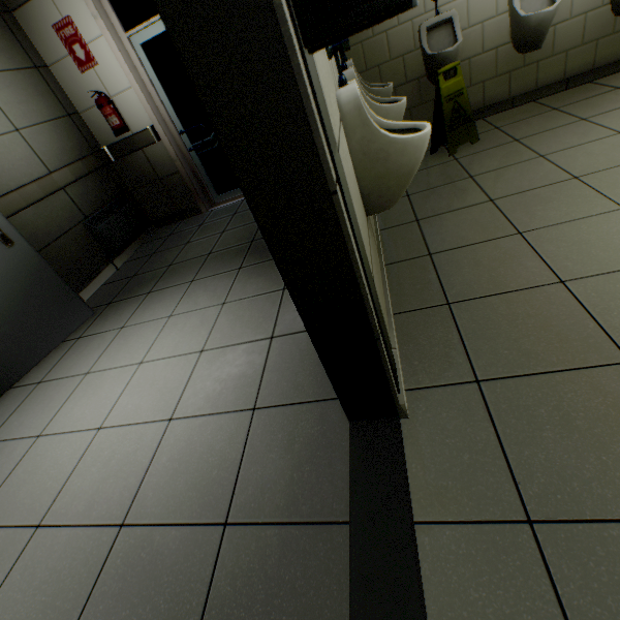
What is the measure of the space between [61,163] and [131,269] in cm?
136

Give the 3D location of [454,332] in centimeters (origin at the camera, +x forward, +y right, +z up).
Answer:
(157, 67, -10)

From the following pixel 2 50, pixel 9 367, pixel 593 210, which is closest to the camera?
pixel 593 210

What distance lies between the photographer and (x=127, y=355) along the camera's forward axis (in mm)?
2395

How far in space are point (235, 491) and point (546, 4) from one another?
4.66 metres

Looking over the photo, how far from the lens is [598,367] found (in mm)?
1227

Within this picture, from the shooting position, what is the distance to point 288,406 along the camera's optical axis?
1551mm

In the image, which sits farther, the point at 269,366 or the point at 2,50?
the point at 2,50

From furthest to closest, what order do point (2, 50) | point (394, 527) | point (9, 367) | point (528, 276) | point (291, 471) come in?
1. point (2, 50)
2. point (9, 367)
3. point (528, 276)
4. point (291, 471)
5. point (394, 527)

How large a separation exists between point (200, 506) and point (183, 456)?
0.29 meters

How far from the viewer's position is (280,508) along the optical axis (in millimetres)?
1204

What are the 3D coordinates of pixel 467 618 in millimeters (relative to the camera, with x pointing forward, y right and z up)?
(847, 400, -785)

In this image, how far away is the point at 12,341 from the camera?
2.57 metres

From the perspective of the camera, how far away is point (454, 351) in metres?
1.48

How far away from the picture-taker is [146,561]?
1213mm

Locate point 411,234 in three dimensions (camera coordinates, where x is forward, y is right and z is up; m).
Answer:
(2.37, 0.72, 0.54)

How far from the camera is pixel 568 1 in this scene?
3130 millimetres

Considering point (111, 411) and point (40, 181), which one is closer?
point (111, 411)

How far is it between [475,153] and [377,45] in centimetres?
156

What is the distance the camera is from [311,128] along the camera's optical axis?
0.69m

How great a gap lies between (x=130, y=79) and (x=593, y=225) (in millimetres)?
4621

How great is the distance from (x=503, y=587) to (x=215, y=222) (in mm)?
4152

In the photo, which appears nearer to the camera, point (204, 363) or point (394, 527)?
point (394, 527)
